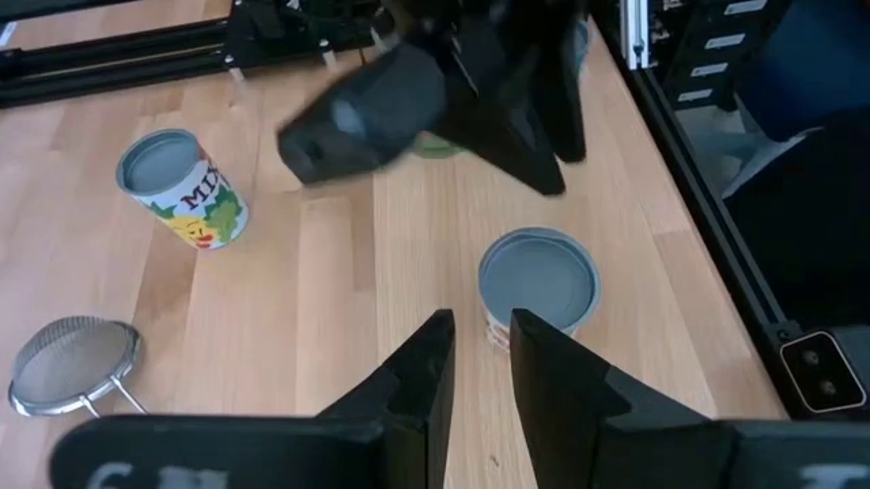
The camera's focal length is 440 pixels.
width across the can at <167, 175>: 6.1 centimeters.
